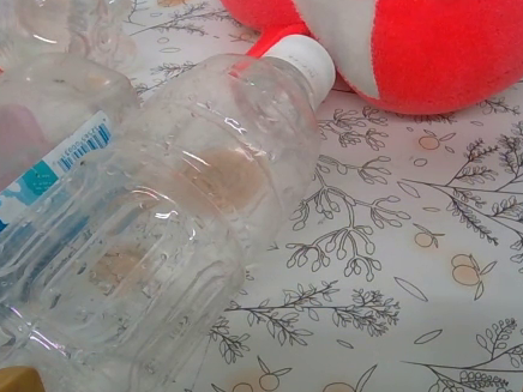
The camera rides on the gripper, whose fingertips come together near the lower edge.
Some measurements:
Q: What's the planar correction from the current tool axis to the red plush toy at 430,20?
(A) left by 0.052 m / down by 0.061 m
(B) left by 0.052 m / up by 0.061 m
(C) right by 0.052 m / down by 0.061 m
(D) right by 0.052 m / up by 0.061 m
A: D
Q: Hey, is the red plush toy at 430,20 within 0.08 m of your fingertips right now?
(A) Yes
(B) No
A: B
